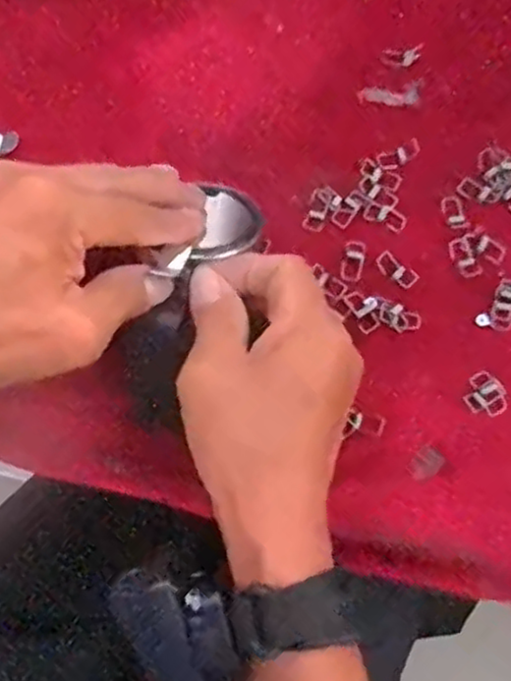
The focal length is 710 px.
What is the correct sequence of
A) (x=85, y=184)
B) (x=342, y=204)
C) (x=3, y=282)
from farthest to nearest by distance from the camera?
(x=342, y=204) → (x=85, y=184) → (x=3, y=282)

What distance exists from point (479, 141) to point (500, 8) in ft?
0.315

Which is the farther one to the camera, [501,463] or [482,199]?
[482,199]

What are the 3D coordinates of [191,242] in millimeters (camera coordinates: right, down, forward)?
(-31, -47, 347)

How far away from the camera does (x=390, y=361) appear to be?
379 millimetres

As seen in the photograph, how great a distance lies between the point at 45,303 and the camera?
27.6cm

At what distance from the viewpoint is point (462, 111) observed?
0.423m

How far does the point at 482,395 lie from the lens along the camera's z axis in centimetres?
37.4

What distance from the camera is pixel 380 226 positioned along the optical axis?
1.315ft

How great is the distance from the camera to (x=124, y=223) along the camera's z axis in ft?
1.023

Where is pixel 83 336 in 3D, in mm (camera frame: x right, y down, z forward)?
(-70, -1, 286)

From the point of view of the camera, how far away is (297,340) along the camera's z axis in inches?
11.91

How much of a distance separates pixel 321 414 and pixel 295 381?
1.8cm

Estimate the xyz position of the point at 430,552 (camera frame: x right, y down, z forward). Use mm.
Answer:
(90, 110, 363)

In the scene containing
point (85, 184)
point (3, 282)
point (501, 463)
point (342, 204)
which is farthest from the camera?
point (342, 204)

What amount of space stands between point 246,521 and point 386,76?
0.280m

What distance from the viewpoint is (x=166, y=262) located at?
0.339m

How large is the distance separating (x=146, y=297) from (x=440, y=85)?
227 millimetres

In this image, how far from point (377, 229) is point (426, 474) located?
0.447 feet

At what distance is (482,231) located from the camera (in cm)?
39.8

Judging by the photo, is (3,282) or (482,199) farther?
(482,199)

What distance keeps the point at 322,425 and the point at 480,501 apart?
0.389 ft

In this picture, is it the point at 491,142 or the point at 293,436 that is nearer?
the point at 293,436
